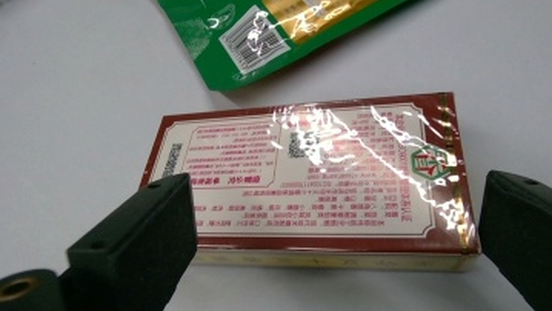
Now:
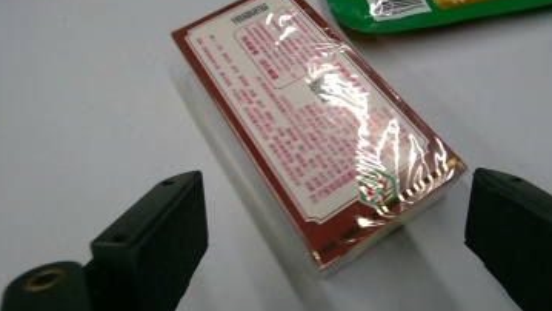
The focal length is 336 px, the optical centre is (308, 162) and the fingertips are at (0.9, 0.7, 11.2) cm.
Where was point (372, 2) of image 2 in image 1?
[237, 59]
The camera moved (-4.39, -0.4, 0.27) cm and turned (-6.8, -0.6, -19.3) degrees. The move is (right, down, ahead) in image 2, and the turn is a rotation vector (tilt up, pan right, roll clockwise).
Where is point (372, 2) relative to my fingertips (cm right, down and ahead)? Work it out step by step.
Same point in image 1: (237, 59)
Lens distortion: small
With the camera's turn undone = (237, 59) rotated by (6.8, 0.6, 19.3) degrees = (284, -4)
Shift in x = 284 - 372 = -88 px
Pixels from centre = 284 - 308 = -24 px
Depth = (focal length * move right - pixels from centre * move ahead) / shift = (336 * (-4.39) - (-24) * 0.27) / (-88) = (-1475.04 - (-6.48)) / (-88) = -1468.56 / (-88) = 16.7 cm
Right of the camera = (x - centre x) * depth / focal length = (372 - 308) * 16.7 / 336 = 3.2 cm
Down from the camera = (y - centre y) * depth / focal length = (2 - 162) * 16.7 / 336 = -8.0 cm
Offset = (right, down, depth) - fingertips = (3.2, -8.0, 16.7) - (0.9, 0.7, 11.2) = (2.3, -8.7, 5.5) cm
Between the fingers? no
